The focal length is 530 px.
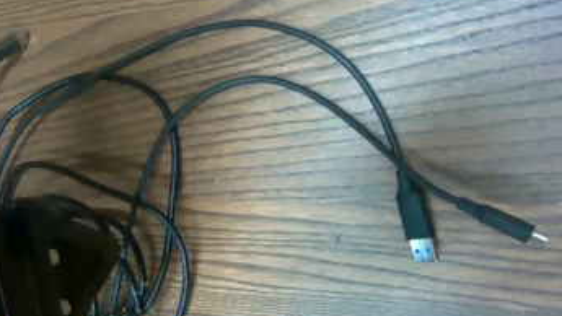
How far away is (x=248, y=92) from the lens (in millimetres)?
310

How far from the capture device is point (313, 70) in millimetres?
298

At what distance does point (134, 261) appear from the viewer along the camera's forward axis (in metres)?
0.34

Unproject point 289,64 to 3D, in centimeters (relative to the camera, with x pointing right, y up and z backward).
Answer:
(0.4, 5.3, -30.1)

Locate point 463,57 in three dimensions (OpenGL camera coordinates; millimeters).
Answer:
(91, 50, -276)

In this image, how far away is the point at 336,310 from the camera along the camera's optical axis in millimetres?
309

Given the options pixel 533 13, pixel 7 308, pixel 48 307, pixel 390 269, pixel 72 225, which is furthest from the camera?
pixel 390 269

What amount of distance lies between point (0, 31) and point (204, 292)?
0.767ft

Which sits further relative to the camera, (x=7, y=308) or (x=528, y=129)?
(x=528, y=129)

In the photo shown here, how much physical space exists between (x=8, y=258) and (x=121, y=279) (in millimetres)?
176

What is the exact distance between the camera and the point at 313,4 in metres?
0.29

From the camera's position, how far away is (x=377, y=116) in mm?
291

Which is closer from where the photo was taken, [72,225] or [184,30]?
[72,225]

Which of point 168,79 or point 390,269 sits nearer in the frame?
point 390,269

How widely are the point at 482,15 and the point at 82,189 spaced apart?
264 mm

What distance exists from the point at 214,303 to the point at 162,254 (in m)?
0.05

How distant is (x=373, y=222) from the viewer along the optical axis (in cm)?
29.7

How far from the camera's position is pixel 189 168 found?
0.33 meters

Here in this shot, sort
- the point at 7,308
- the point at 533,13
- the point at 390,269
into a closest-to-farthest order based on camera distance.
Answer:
the point at 7,308, the point at 533,13, the point at 390,269

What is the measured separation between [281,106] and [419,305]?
0.433ft

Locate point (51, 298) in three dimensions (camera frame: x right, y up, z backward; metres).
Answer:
(-0.087, -0.054, -0.193)

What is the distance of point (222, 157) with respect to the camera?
318 millimetres

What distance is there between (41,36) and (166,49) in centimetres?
9.9
